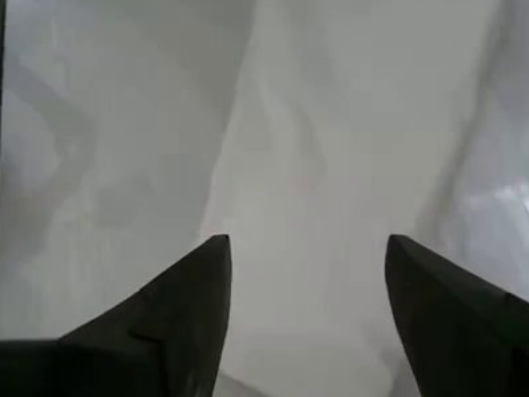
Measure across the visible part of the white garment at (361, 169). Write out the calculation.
Actual span ≈ 12.6 cm
Opposite edges: (225, 140), (440, 187)
Apparent span = √((440 - 225)² + (187 - 140)²) = 220 px
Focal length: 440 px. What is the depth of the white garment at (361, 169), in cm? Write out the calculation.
Distance = focal length × actual span / apparent span = 440 × 12.6 / 220 = 25.2 cm
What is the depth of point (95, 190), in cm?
29.4
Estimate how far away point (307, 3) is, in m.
0.277
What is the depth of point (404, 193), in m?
0.218
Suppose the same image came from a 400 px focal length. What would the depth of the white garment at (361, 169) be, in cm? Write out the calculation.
Distance = focal length × actual span / apparent span = 400 × 12.6 / 220 = 22.9 cm
